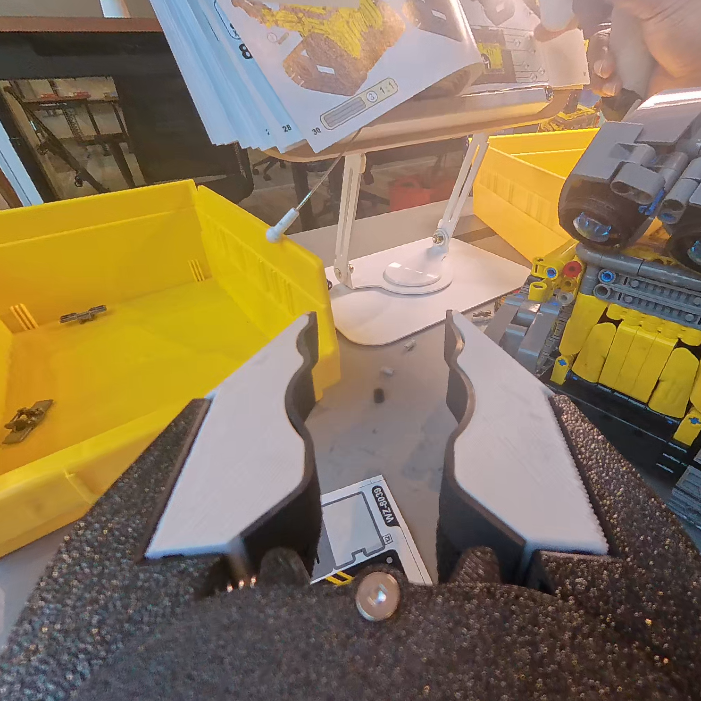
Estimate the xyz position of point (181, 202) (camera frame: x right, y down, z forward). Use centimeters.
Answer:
(-16.8, -15.1, 41.2)

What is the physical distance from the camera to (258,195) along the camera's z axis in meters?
3.02

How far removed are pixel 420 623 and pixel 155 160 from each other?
7.368ft

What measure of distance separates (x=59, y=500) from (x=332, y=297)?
261mm

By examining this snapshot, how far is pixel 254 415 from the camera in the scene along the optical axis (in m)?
0.09

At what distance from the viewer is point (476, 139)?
1.160ft

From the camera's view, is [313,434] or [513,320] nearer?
[513,320]

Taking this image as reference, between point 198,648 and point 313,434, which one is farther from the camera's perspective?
point 313,434

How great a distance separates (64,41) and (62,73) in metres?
0.09

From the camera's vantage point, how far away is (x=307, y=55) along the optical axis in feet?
0.66

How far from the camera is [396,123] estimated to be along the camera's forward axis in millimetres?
248

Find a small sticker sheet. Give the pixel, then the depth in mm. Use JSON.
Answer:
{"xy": [363, 525], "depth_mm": 193}

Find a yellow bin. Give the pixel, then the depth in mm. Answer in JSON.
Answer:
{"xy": [142, 372], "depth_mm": 319}

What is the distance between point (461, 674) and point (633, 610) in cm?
2.8

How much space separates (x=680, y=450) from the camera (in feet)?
0.55

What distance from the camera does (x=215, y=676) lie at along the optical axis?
0.151ft

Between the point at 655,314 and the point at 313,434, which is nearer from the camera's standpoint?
the point at 655,314

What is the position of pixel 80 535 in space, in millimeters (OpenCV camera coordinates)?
(-44, 31, 68)

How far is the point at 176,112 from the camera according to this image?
1.74m
